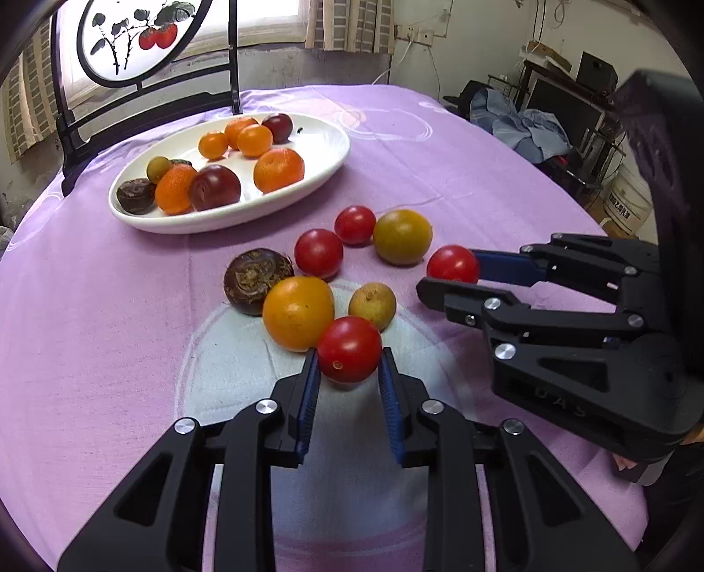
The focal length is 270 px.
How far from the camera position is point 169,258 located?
172mm

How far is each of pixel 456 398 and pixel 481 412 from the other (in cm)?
1.7

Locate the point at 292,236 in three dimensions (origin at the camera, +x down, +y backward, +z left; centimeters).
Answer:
(-4.0, -19.5, 4.1)

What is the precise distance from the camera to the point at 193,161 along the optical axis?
0.839 ft

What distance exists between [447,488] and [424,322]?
0.12 metres

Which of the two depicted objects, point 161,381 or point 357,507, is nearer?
point 357,507

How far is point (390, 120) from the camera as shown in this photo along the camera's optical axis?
363 mm

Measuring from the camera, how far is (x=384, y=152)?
0.30 metres

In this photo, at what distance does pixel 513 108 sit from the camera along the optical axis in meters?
0.86

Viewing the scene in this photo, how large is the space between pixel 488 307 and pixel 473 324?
15 mm

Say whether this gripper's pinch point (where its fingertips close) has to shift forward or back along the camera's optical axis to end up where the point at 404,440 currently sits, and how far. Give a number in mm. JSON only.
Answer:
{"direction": "back", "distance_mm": 64}

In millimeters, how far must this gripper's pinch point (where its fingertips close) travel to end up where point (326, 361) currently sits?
24

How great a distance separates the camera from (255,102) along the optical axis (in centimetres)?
40.8

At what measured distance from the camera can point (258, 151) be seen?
25.0 cm

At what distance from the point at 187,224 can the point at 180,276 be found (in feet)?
0.12

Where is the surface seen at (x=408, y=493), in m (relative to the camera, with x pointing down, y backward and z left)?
(0.095, -0.098, -0.028)

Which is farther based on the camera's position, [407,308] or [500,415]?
[407,308]

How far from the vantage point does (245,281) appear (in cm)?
14.1

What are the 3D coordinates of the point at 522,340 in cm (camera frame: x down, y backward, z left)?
(1.9, -8.3, -6.4)

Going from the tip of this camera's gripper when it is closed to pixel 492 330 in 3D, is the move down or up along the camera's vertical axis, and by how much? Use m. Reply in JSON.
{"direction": "up", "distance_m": 0.020}

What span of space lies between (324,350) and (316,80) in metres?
1.15

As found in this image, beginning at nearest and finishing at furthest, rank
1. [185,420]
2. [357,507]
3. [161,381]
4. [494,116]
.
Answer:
[185,420] < [357,507] < [161,381] < [494,116]

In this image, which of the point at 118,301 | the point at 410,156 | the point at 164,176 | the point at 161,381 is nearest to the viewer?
the point at 161,381

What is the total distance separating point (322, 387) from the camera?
5.12 inches

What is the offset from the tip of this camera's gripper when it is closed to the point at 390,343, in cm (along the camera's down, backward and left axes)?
(-0.5, -1.8, -2.4)

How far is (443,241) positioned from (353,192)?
92mm

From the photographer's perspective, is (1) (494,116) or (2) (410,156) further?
(1) (494,116)
